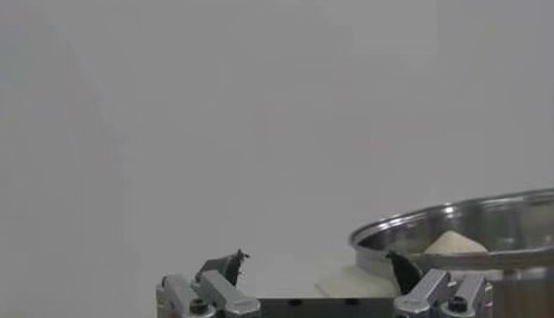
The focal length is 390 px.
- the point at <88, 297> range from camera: 0.620 m
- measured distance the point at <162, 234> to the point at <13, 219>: 0.223 m
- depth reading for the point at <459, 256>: 0.247 m
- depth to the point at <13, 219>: 0.614 m
